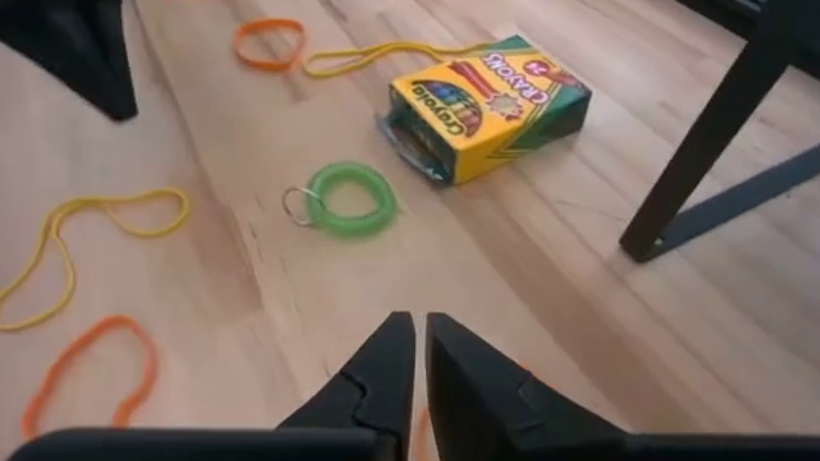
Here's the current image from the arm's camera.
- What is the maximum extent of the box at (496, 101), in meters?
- 0.111 m or so.
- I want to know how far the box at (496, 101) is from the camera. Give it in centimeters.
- It's about 28.3 cm away.
